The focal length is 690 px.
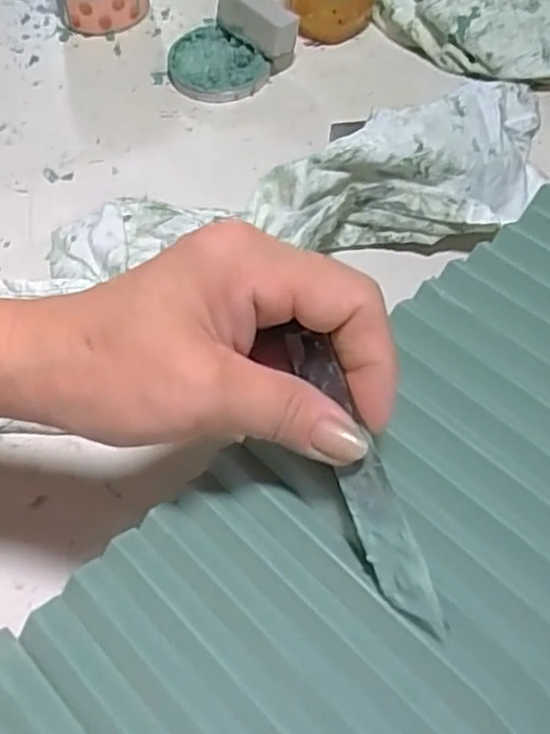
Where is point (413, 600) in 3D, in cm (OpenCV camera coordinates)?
(4.0, 6.8, 22.4)

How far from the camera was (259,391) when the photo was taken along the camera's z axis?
8.42 inches

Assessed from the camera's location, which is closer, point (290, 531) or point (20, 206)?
point (290, 531)

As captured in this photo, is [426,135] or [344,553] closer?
[344,553]

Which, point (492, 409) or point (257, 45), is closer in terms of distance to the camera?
point (492, 409)

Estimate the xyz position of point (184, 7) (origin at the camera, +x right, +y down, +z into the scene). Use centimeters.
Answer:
(-8.1, -32.6, 59.1)

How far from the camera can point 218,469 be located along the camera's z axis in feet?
0.846

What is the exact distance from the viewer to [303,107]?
52.3 centimetres

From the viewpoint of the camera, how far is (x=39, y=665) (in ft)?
0.747

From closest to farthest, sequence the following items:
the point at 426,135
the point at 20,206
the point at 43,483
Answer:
the point at 43,483, the point at 426,135, the point at 20,206

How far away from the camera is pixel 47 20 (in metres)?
0.587

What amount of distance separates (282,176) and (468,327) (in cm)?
16.7

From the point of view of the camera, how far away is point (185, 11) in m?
0.587

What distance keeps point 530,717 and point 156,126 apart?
43.7cm

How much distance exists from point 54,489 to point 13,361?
176 mm

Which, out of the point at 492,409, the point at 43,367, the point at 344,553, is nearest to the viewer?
the point at 43,367

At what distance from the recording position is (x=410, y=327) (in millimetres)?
285

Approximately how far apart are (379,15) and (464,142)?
215 millimetres

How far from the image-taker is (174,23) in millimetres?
580

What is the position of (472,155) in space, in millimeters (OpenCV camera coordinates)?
(120, -129, 423)

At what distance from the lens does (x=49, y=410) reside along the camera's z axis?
0.215 meters

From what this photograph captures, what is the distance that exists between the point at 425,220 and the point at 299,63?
0.700 ft
